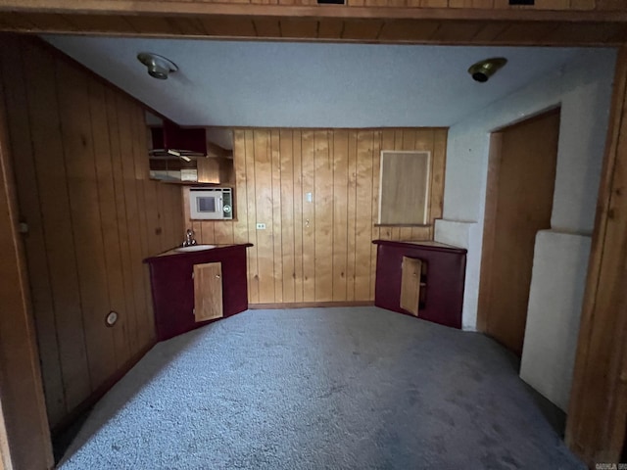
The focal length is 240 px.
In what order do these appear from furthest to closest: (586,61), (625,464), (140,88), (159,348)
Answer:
(159,348), (140,88), (586,61), (625,464)

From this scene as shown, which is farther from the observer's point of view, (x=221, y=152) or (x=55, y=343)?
(x=221, y=152)

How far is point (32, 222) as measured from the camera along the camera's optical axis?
4.23 ft

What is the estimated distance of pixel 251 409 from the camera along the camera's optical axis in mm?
1557

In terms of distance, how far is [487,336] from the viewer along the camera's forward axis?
240cm

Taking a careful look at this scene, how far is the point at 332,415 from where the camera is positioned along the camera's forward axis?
151cm

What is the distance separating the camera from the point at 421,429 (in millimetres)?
1416

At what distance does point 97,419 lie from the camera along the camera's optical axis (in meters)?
1.50

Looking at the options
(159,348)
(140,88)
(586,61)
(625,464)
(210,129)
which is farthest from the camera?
(210,129)

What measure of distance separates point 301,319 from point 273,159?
1912mm

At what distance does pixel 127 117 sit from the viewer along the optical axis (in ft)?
6.61

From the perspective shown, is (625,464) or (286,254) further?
(286,254)

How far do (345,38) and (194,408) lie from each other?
2217 mm

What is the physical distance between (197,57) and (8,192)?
1.14 metres

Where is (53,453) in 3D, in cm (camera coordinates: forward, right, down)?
(124, -133, 112)

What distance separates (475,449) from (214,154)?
3378 mm

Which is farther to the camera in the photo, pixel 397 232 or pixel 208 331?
pixel 397 232

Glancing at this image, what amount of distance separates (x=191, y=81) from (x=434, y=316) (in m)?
3.10

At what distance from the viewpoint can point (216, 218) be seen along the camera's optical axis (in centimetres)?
290

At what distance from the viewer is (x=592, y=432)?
3.99 feet

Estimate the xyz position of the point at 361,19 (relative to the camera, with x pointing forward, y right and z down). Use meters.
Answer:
(0.90, 0.18, -0.80)

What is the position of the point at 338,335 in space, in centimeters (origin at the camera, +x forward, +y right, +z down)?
(243, 25, 101)

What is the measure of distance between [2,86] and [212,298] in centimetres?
208
